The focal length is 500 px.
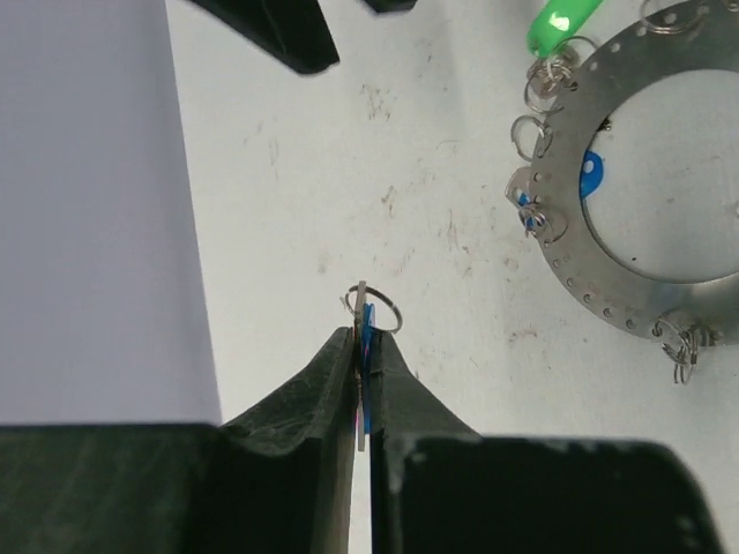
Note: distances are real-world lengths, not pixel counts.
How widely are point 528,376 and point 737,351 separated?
10.2 centimetres

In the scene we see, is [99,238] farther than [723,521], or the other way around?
[99,238]

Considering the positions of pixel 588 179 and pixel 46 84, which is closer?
pixel 588 179

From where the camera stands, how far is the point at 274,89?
444 millimetres

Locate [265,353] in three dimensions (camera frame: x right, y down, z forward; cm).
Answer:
(-10.6, 7.8, 51.1)

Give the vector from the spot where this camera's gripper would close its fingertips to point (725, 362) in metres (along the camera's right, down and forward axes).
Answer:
(0.147, 0.016, 0.049)

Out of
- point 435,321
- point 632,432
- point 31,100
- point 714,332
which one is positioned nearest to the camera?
point 714,332

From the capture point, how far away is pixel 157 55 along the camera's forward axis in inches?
25.45

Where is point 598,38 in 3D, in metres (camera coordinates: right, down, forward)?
(0.105, -0.109, 0.225)

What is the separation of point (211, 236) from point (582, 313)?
1.468ft

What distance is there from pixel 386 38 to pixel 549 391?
0.800 ft

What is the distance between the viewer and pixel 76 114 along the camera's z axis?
0.580 meters

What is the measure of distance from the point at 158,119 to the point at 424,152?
18.20 inches

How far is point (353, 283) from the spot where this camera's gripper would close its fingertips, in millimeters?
237

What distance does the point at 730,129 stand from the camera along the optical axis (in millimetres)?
190

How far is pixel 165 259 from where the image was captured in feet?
2.081

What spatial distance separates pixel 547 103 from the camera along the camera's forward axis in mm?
246

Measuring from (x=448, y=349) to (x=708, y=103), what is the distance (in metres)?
0.188

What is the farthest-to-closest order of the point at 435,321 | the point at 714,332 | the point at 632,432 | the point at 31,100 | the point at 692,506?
the point at 31,100 → the point at 435,321 → the point at 632,432 → the point at 714,332 → the point at 692,506

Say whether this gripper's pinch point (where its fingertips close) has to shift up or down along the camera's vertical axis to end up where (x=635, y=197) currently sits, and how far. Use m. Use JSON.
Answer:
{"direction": "up", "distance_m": 0.054}

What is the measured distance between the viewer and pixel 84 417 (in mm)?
561

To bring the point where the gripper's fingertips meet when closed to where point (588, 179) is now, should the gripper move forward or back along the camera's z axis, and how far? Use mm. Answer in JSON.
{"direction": "forward", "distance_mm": 86}

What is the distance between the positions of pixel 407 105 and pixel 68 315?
455mm

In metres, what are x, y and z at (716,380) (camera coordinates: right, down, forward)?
(0.145, 0.043, 0.202)

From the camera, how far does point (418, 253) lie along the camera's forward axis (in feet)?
1.074

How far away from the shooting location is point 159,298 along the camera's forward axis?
0.626m

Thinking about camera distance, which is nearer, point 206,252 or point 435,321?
point 435,321
